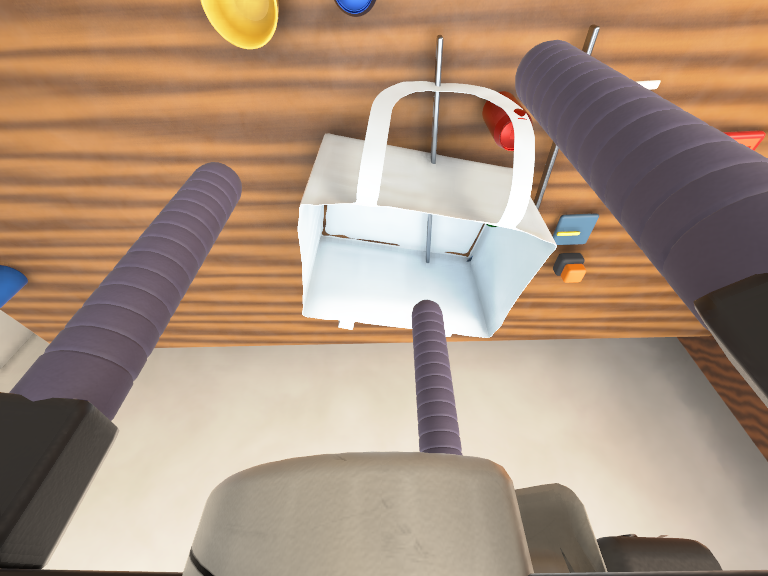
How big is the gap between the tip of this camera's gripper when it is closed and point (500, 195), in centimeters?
43.6

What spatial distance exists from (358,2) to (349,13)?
15mm

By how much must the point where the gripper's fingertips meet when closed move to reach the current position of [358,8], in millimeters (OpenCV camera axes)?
(-30, -265, 210)

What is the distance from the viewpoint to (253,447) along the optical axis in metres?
1.08

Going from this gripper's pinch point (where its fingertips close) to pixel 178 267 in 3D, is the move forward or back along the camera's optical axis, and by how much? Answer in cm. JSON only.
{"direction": "back", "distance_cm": 5.0}

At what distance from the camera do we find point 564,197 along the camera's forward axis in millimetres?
629

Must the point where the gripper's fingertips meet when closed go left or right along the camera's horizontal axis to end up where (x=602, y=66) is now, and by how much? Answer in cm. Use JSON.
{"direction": "right", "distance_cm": 4.4}

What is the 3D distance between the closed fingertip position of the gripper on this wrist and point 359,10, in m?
0.34

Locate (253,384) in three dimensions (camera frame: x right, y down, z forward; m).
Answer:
(-0.500, 0.370, 1.241)

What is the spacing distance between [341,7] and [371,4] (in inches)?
1.30

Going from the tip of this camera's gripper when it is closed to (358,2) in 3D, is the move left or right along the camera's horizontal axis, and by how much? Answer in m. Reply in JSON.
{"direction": "left", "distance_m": 0.030}

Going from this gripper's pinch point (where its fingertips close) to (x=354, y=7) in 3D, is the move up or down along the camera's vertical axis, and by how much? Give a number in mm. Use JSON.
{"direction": "up", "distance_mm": 266}

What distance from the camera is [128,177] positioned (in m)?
0.61

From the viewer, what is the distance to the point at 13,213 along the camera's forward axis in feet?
2.20

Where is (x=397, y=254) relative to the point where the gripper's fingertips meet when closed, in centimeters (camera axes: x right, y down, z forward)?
(2.7, -3.9, 57.3)

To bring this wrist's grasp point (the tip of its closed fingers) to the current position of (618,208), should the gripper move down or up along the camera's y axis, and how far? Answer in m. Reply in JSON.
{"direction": "down", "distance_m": 0.022}

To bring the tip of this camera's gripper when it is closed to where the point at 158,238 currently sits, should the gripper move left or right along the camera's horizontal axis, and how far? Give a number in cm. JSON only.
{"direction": "left", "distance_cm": 6.4}

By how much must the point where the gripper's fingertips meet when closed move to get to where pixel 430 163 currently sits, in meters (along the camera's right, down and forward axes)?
(0.076, -0.176, 0.411)

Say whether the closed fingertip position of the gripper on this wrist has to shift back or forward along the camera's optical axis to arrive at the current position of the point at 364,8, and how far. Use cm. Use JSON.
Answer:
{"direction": "forward", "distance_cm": 20.9}
